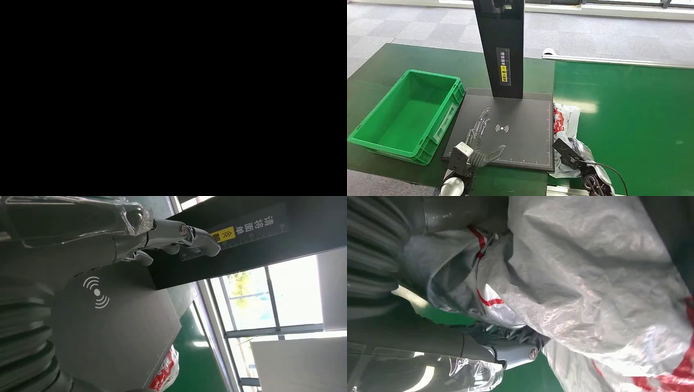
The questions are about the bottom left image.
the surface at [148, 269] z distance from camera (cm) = 34.7
